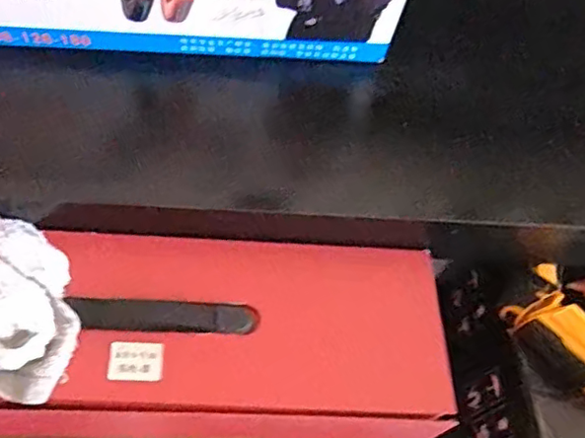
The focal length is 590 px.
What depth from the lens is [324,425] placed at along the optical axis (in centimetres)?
46.3

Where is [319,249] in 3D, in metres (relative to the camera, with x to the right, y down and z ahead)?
(0.023, 0.027, 0.528)

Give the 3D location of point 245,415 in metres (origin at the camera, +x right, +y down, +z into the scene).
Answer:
(-0.036, 0.150, 0.443)

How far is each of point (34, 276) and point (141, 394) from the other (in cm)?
12.2

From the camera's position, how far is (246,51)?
1.970 feet

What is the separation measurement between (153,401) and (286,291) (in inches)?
5.63

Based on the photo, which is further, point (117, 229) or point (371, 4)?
point (371, 4)

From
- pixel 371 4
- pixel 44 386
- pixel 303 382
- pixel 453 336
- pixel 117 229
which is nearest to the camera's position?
pixel 44 386

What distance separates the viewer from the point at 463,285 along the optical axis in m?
0.732

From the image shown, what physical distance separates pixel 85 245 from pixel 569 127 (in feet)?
1.897

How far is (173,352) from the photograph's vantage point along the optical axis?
45.5 centimetres

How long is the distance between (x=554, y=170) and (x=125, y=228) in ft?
1.715

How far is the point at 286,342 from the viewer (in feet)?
1.562

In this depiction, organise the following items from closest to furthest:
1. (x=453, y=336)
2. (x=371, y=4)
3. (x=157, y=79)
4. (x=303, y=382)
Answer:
(x=303, y=382) → (x=371, y=4) → (x=157, y=79) → (x=453, y=336)

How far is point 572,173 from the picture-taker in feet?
2.408

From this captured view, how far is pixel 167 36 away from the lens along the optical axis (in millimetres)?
576

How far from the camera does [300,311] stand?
19.48 inches

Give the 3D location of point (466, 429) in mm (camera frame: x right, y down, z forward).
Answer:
(192, 236, 672)

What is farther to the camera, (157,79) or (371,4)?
(157,79)

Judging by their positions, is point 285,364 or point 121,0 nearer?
point 285,364

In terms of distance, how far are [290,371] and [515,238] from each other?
37.4 cm

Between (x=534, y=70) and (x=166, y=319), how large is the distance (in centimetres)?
55.9

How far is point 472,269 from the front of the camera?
73.0cm
